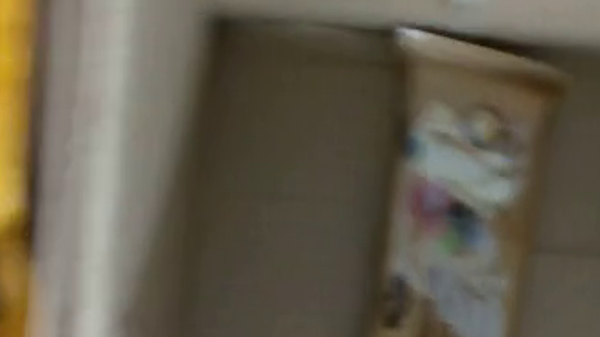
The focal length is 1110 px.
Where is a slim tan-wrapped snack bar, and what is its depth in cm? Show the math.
Pixel: (457, 223)
Edges: (388, 213), (530, 239)
Size in the image = √((530 - 388)² + (239 - 213)²) = 144 px
Physical size ≈ 5.8 cm
Depth = focal length · physical size / size in the image = 1110 · 5.8 / 144 = 44.7 cm
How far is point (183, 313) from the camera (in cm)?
43.9
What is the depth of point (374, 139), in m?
0.463
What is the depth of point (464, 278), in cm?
44.4
